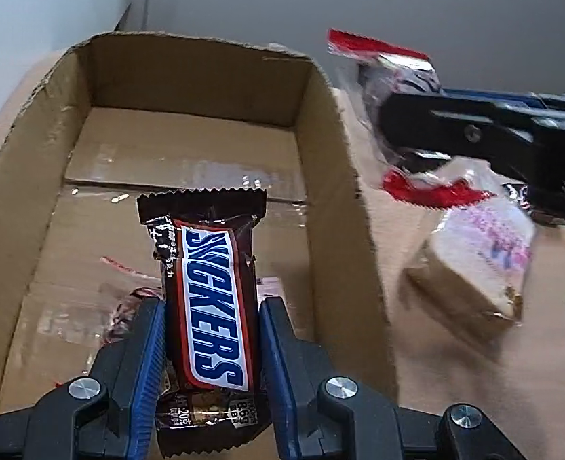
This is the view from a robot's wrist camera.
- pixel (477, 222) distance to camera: 24.9 cm
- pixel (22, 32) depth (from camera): 28.2 cm
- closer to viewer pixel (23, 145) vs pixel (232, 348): pixel (232, 348)
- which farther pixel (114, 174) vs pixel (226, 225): pixel (114, 174)
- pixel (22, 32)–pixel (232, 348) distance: 33.7 cm
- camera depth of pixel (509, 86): 82.4 cm
